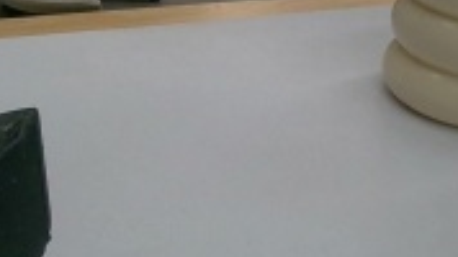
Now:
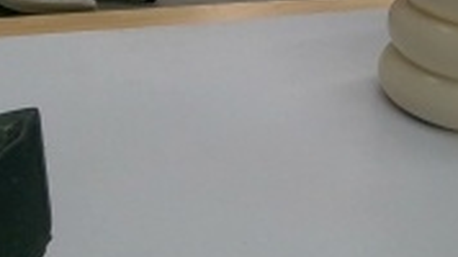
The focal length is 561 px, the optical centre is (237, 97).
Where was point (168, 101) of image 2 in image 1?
[172, 100]
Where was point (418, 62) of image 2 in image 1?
[422, 59]
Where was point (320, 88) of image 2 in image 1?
[324, 86]
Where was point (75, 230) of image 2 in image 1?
[80, 230]
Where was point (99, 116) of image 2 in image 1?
[103, 116]
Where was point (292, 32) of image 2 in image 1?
[295, 29]
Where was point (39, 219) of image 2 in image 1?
on the gripper
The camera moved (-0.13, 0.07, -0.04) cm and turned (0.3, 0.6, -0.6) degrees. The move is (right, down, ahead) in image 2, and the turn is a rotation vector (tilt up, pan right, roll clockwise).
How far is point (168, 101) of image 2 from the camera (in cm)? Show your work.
Same point in image 1: (172, 100)
Lens distortion: small
With the camera's turn undone = (172, 100) rotated by (-0.3, -0.6, 0.6) degrees = (166, 102)
Shift in x = 166 - 168 = -2 px, too small to triangulate
Depth ≈ 34.2 cm
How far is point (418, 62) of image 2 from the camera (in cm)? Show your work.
Same point in image 1: (422, 59)
Lens distortion: small
With the camera's turn undone = (422, 59) rotated by (-0.3, -0.6, 0.6) degrees = (416, 64)
Shift in x = 416 - 418 = -2 px, too small to triangulate
Depth ≈ 32.7 cm
